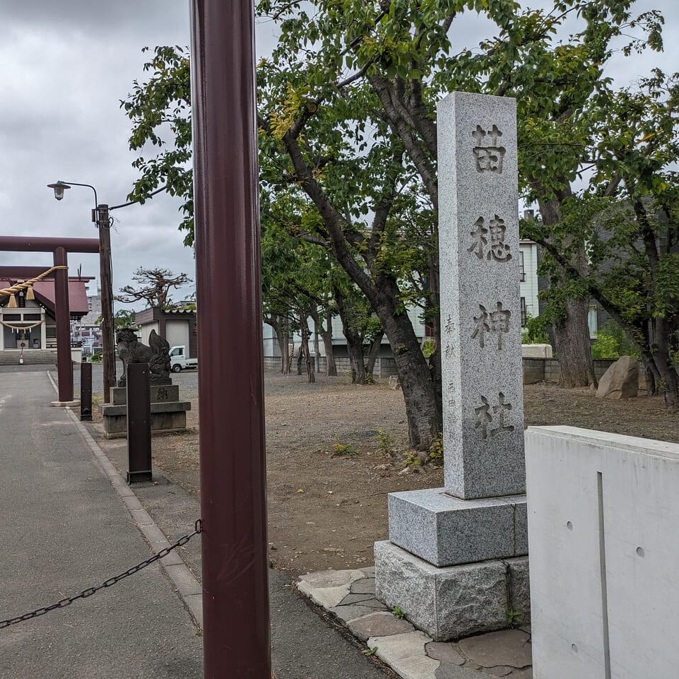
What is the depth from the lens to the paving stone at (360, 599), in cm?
418.4
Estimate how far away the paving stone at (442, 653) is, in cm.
343.0
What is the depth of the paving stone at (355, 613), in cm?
399.6
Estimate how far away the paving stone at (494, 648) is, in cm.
347.3
